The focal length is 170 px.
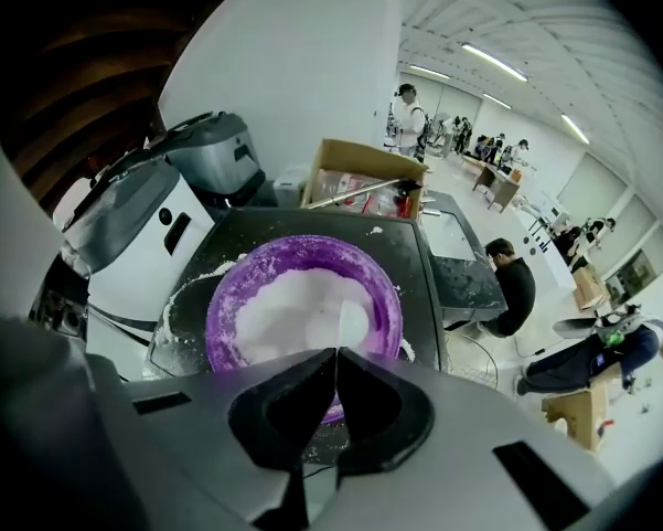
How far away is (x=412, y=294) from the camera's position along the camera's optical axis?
312mm

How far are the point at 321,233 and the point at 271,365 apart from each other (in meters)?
0.359

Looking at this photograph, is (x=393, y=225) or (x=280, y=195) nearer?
(x=393, y=225)

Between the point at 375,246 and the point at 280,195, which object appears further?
the point at 280,195

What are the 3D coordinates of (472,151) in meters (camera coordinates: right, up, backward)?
(4.690, 3.854, -3.867)

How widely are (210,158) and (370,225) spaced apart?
0.878 m

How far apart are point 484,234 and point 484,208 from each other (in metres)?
1.051

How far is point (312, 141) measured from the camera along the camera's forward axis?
1.010 m

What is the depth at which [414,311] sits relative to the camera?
11.42 inches

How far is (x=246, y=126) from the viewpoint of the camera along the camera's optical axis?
81.6 centimetres

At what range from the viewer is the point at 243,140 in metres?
0.810

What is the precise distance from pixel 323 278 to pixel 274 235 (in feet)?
0.865

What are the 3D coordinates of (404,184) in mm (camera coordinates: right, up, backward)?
(376, 421, -774)

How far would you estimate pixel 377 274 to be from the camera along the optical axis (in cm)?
15.3

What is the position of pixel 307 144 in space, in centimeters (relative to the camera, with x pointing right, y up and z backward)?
(-17.7, 85.6, -102.3)

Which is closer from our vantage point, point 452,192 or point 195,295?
point 195,295

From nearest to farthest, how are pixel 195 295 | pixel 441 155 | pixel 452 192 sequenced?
pixel 195 295
pixel 452 192
pixel 441 155

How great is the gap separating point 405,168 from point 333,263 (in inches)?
32.71

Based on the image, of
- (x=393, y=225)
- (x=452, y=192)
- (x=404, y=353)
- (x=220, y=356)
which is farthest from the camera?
(x=452, y=192)

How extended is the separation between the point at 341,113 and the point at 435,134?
4932 mm

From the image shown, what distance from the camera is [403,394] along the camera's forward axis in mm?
53

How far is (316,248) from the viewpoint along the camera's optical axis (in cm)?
18.4

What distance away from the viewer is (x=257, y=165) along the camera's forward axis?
102.3 centimetres
